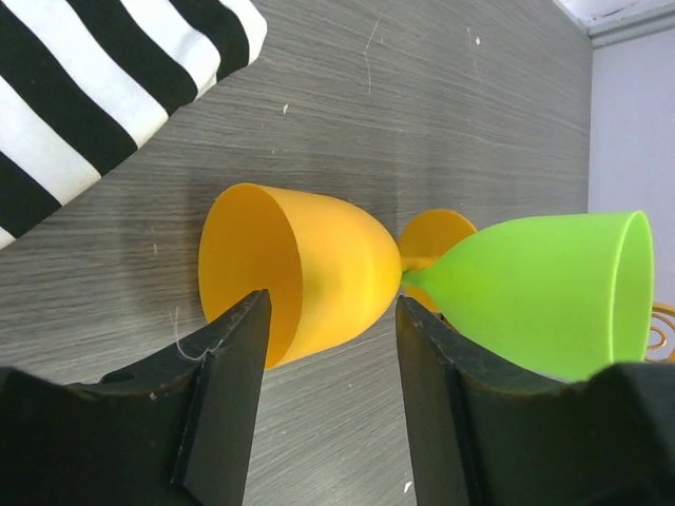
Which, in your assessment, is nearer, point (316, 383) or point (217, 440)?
point (217, 440)

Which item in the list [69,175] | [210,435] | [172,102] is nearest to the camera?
[210,435]

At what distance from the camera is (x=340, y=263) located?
170 millimetres

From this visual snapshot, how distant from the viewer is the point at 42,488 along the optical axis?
0.130 feet

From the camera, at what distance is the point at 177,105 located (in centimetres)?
18.4

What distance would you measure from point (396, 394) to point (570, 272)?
204mm

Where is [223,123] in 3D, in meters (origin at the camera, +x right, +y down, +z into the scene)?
(-0.061, -0.069, 0.217)

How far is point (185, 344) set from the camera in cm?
9.4

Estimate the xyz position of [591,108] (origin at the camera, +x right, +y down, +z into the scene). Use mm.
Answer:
(448, -260, 722)

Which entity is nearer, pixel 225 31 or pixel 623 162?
pixel 225 31

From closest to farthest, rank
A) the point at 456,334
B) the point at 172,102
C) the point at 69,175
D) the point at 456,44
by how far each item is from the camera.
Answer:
the point at 456,334
the point at 69,175
the point at 172,102
the point at 456,44

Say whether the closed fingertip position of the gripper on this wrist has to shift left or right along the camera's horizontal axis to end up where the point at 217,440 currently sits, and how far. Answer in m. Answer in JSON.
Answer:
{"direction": "left", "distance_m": 0.022}

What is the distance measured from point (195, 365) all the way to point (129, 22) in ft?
0.525

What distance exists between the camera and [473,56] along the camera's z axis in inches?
15.62

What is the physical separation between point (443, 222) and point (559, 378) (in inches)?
5.29

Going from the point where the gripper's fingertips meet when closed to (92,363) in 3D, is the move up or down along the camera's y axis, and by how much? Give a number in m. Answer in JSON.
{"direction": "down", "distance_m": 0.030}

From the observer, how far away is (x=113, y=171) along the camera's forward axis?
0.181m

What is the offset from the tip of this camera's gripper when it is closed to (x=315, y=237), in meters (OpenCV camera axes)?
(-0.007, -0.024, 0.015)

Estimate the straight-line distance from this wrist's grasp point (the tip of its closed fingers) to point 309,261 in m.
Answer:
0.019

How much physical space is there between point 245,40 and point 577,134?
1.998 feet

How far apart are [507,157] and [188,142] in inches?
14.73

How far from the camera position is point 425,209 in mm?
352

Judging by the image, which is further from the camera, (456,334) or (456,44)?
(456,44)

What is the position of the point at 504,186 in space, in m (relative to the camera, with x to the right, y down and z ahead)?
(0.186, -0.077, 0.459)

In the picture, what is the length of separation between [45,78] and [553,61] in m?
0.593

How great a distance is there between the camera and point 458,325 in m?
0.219

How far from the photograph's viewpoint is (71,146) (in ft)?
0.522
